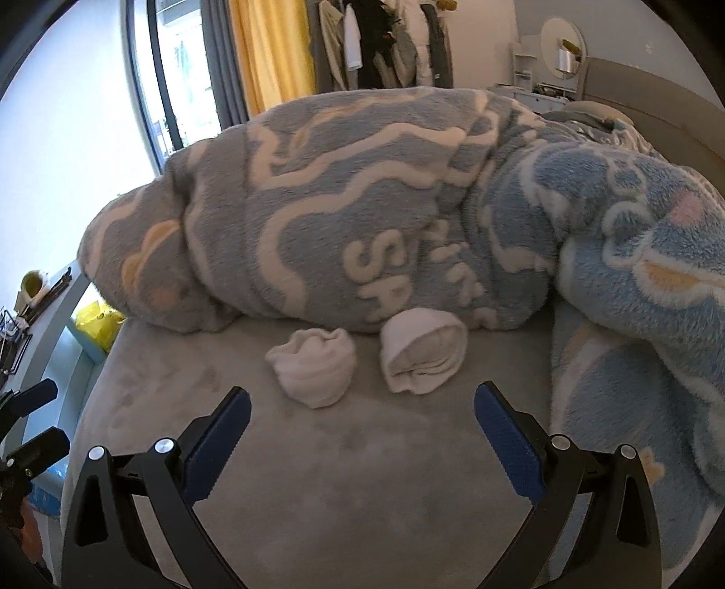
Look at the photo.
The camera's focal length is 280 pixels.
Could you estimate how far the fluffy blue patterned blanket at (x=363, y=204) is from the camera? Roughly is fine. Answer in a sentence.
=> Its depth is about 8 in.
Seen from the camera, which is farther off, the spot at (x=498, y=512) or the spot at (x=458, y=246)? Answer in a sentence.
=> That would be the spot at (x=458, y=246).
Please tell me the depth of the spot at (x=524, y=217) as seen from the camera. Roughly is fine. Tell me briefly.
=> 7 in from the camera.
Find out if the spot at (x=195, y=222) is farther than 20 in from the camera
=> No.
